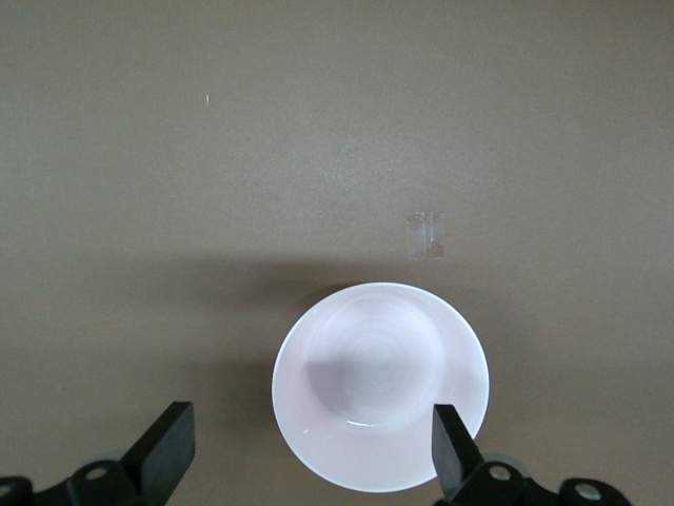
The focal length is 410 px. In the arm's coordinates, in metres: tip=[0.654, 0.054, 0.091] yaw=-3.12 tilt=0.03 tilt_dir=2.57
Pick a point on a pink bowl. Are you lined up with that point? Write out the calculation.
Pink bowl: at (370, 370)
Spot straight below the gripper: (320, 338)
Error right in the image ≈ 0.032 m
Error up in the image ≈ -0.023 m
Image right, in the arm's axes = (cos(yaw), sin(yaw)) = (cos(-3.12), sin(-3.12)) = (-1.000, -0.022)
Image up, in the arm's axes = (-sin(yaw), cos(yaw)) = (0.022, -1.000)
Move = error right × image right + error up × image up = 0.032 × (-1.000, -0.022) + (-0.023) × (0.022, -1.000) = (-0.033, 0.022) m
Target = tip + move = (0.654, 0.054) + (-0.033, 0.022) = (0.621, 0.076) m
Length of the move = √((-0.033)² + 0.022²) = 0.040 m
Lined up (within 0.02 m)? 0.040 ≥ 0.02, so no
